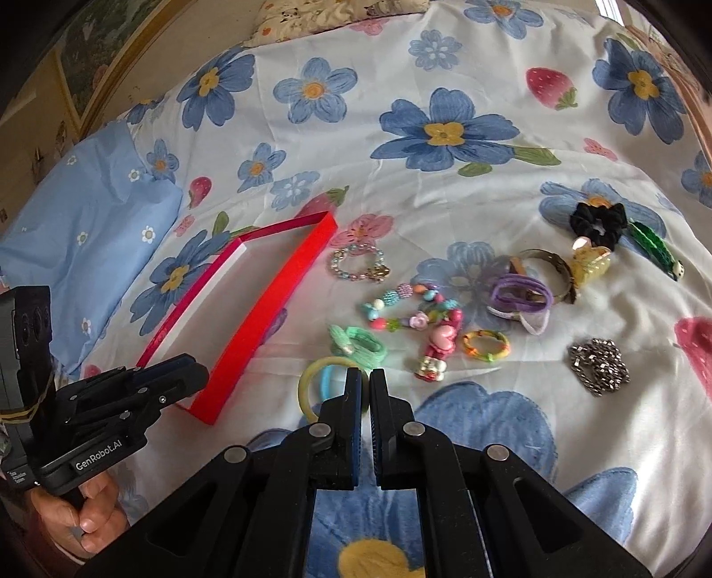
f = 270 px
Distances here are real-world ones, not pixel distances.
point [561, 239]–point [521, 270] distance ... 7.8 cm.
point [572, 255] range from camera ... 18.9 cm.
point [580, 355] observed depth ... 13.9 cm.
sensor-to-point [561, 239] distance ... 20.5 cm.
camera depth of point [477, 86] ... 38.5 cm.
